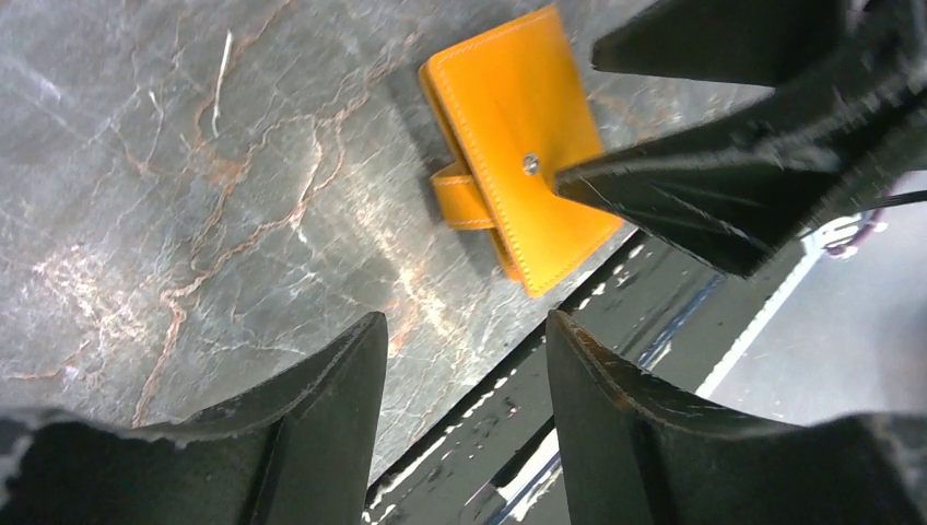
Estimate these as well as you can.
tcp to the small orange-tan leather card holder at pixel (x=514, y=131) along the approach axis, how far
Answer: approx. 7.7 centimetres
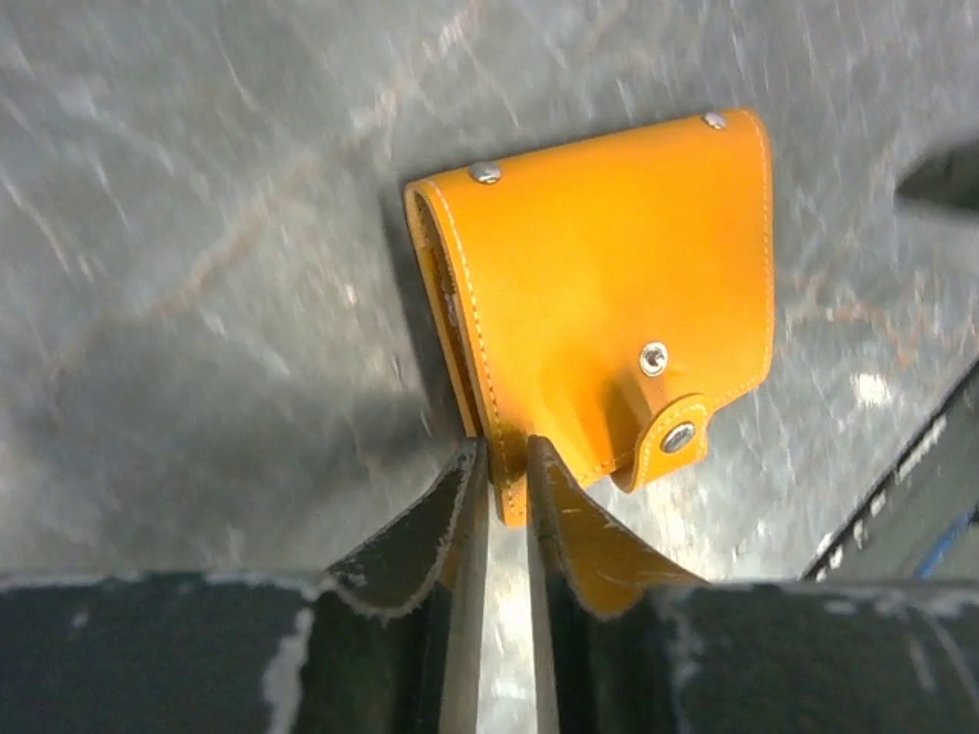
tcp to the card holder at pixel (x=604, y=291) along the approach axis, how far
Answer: approx. 3.0 centimetres
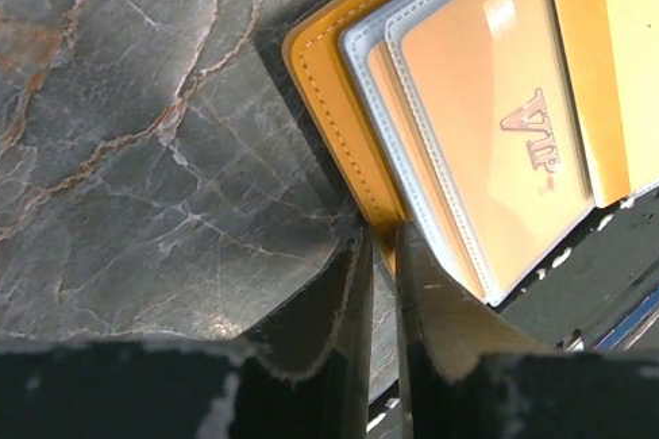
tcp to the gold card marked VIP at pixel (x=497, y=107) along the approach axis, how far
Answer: approx. 2.0 centimetres
